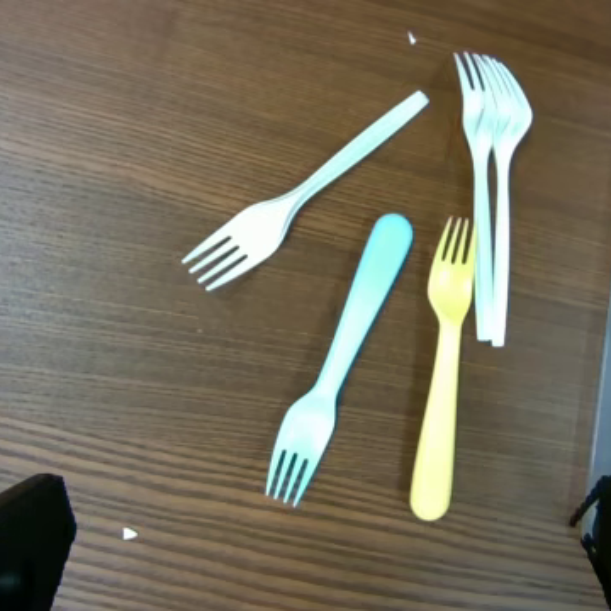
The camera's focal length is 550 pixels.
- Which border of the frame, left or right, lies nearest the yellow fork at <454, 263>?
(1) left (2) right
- 2
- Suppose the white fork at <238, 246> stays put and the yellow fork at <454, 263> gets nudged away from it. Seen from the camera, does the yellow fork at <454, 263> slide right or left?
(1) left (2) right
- 2
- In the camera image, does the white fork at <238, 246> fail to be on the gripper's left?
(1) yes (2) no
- 2
